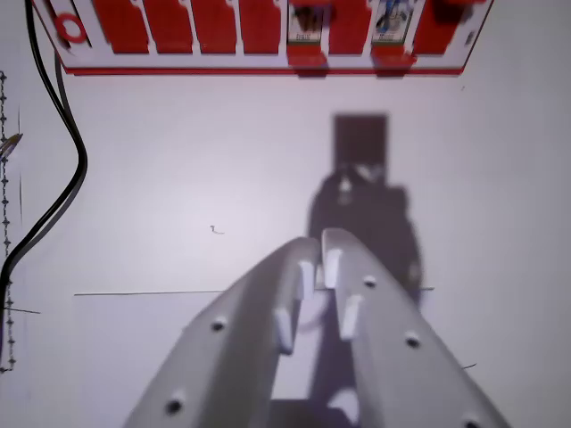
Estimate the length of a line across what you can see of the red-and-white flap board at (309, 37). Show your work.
Actual span ≈ 30.7 cm
Edges: (50, 37), (476, 37)
Span in pixels = 476 - 50 = 426 px
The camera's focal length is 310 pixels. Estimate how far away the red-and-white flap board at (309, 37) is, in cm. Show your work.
Distance from the camera = focal length × actual span / span in pixels = 310 × 30.7 / 426 = 22.3 cm
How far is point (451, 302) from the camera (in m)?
0.27
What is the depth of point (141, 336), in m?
0.25
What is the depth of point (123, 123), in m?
0.25
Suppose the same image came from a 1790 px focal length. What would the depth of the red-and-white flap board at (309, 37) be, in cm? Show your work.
Distance from the camera = focal length × actual span / span in pixels = 1790 × 30.7 / 426 = 129.0 cm
